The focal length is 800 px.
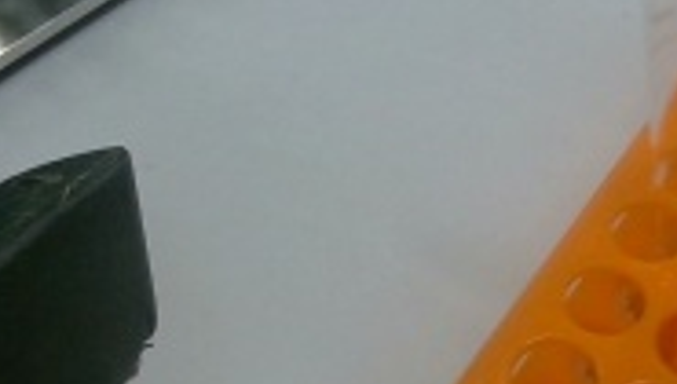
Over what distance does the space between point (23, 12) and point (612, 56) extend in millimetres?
256

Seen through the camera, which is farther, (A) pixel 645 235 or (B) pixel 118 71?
(B) pixel 118 71

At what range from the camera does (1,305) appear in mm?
70

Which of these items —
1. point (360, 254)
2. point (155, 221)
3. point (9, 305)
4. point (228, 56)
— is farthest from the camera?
point (228, 56)

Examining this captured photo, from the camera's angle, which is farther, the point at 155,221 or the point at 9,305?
the point at 155,221

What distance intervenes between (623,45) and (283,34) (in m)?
0.147

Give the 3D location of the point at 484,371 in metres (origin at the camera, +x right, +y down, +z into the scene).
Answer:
(0.031, 0.038, 0.166)

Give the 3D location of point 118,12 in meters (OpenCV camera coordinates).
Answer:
(-0.101, -0.085, 0.398)

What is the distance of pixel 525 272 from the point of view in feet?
0.787

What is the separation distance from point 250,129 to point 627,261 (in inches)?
7.00

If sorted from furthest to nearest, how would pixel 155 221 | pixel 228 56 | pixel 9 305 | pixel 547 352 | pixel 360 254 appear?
1. pixel 228 56
2. pixel 155 221
3. pixel 360 254
4. pixel 547 352
5. pixel 9 305

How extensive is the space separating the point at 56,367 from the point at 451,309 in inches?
6.81

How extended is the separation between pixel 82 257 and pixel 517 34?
0.269 meters

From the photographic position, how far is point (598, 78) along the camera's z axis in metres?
0.290

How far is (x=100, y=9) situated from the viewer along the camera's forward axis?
405mm

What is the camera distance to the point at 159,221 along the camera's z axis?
0.295 m

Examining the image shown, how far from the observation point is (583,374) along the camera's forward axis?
0.163 metres

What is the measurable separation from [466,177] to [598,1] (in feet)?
0.367

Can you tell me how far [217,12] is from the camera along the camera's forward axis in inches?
14.96

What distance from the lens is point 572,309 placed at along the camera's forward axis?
173mm

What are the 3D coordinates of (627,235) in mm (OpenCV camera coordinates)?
(70, 11, 183)

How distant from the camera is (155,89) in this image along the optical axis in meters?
0.349
